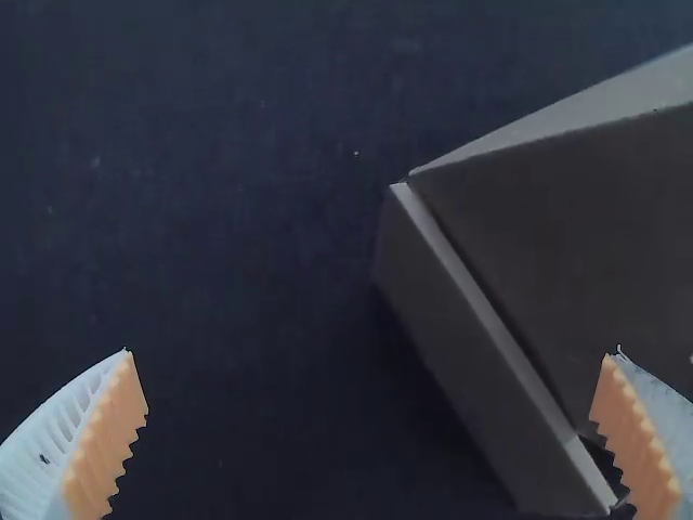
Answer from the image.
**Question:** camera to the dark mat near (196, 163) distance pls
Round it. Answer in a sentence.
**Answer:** From the viewpoint of this photo, the dark mat near (196, 163) is 0.28 metres away.

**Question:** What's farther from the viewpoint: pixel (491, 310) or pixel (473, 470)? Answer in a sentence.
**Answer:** When pixel (491, 310) and pixel (473, 470) are compared by camera distance, the farther is pixel (473, 470).

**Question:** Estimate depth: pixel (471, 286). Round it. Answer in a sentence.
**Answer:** In camera coordinates, pixel (471, 286) has a depth of 0.18 metres.

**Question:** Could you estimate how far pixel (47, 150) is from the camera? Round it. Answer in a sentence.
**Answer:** Pixel (47, 150) is at a depth of 0.28 metres.

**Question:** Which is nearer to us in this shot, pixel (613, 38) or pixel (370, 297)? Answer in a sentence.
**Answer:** Looking at pixel (613, 38) and pixel (370, 297), what sits nearer the lens is pixel (370, 297).

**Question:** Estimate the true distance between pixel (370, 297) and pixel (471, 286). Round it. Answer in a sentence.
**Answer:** The Euclidean distance from pixel (370, 297) to pixel (471, 286) measures 0.09 metres.

